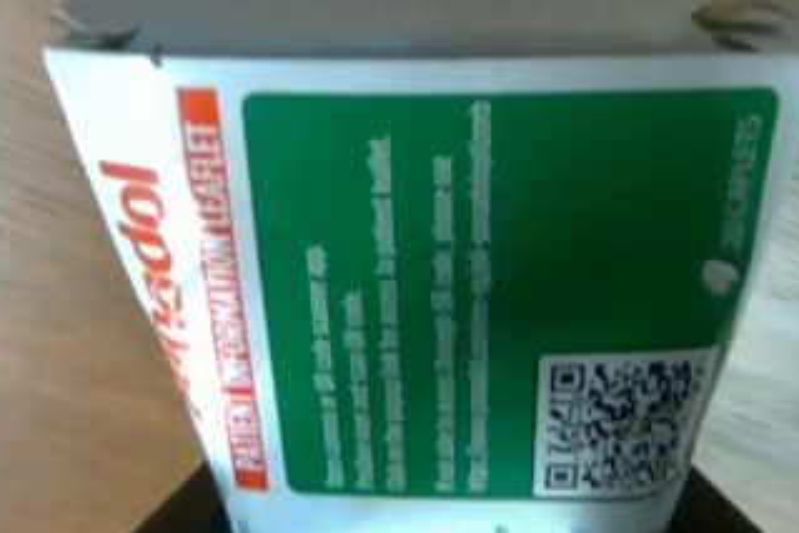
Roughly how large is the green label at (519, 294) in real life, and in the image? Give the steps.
Real size ≈ 3.4 cm
Edge pixels: (263, 298), (739, 292)
Size in pixels = sqrt((739 - 263)^2 + (298 - 292)^2) = 476 px
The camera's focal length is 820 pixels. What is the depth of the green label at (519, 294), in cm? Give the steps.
Distance from the camera = focal length * real size / size in pixels = 820 * 3.4 / 476 = 5.9 cm
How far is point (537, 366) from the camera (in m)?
0.061
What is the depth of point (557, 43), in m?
0.051
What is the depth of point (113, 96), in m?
0.054
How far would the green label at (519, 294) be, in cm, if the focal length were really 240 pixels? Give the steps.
Distance from the camera = focal length * real size / size in pixels = 240 * 3.4 / 476 = 1.7 cm
